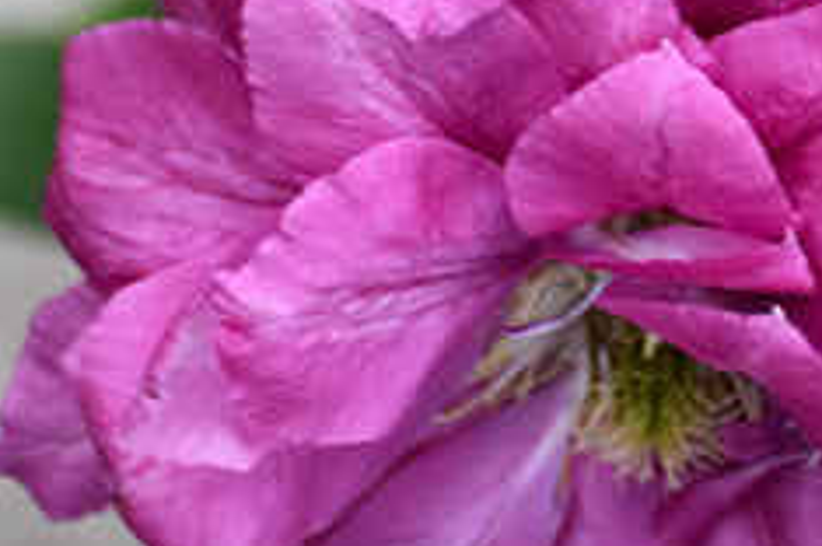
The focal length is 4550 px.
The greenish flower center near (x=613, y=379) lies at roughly 42.0 centimeters from the camera.
